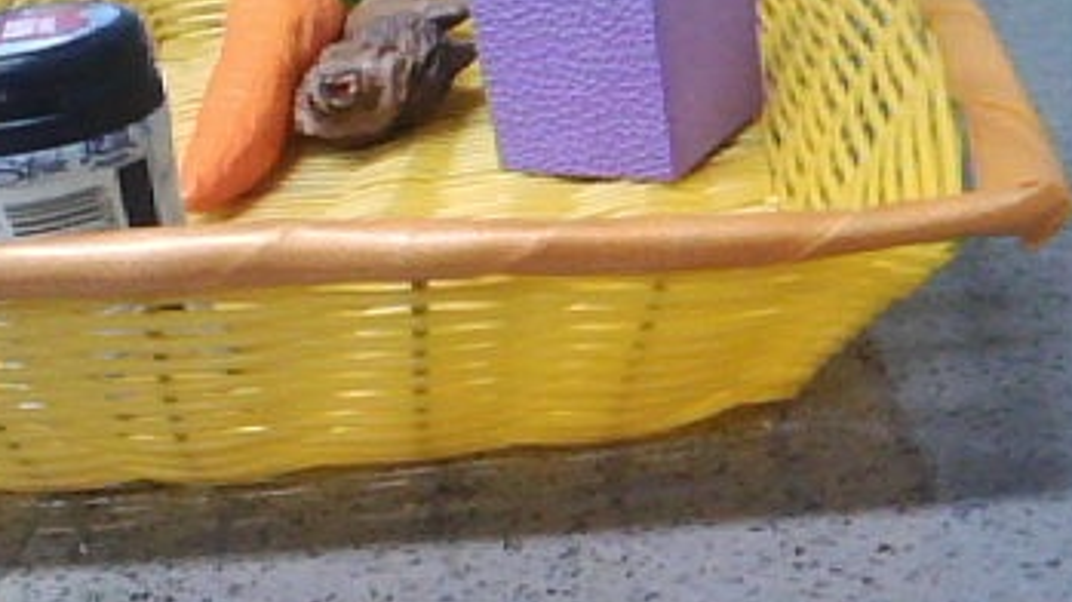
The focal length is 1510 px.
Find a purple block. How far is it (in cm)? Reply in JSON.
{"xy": [612, 13], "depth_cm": 39.9}
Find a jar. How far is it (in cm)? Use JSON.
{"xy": [38, 115], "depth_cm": 28.4}
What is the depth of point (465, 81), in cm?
51.2
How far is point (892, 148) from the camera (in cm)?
31.6
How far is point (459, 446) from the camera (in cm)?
29.9
